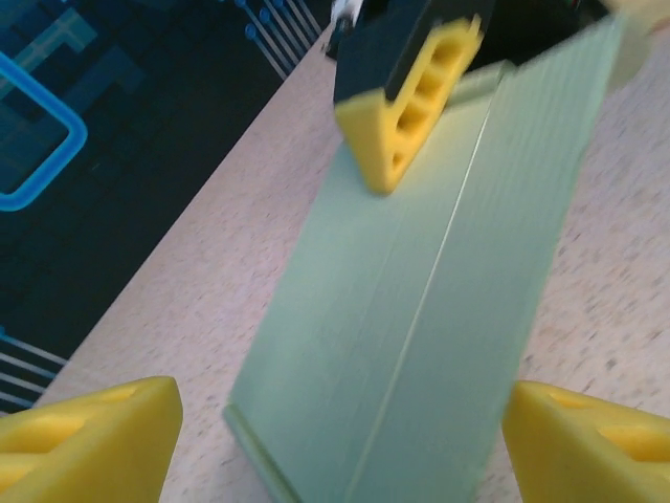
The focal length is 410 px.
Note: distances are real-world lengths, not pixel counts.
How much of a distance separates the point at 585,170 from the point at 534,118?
0.624 ft

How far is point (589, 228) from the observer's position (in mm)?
239

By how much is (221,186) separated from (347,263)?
42.2 centimetres

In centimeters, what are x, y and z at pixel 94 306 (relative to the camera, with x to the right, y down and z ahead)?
(-29.8, 6.9, 50.1)

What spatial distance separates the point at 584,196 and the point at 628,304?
7.8cm

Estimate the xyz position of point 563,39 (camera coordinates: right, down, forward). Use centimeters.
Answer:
(8.6, -8.0, 15.2)

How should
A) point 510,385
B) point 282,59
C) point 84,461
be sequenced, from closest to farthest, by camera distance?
point 84,461, point 510,385, point 282,59

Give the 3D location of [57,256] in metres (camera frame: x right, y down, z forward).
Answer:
(-0.321, 0.006, 0.466)

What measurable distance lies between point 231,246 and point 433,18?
0.351 metres

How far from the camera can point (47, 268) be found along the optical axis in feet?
1.513

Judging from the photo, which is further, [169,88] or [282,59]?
[282,59]

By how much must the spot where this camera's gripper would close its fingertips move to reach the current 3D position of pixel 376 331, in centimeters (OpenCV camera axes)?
(1.2, -0.9, 3.7)

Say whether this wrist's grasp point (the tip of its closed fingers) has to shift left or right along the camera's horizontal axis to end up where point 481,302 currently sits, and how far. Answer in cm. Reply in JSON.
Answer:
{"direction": "right", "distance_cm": 3.5}

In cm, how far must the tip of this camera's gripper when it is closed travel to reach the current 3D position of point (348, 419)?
3.6

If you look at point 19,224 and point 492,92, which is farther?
point 19,224

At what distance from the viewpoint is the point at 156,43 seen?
0.505m

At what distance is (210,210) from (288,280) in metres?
0.357

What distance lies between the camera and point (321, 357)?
148 mm

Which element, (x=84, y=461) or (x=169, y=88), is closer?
(x=84, y=461)

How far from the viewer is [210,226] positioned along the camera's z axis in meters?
0.492

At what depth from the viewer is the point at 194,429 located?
0.315 meters

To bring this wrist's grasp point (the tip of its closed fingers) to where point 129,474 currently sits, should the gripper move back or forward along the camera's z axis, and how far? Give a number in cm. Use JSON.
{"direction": "back", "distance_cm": 1.9}

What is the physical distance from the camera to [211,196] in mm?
541

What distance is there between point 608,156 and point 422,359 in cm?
23.2

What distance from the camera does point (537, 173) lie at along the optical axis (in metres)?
0.102

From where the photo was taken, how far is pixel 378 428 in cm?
11.3

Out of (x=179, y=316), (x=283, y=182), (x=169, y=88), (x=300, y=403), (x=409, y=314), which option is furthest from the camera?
(x=169, y=88)
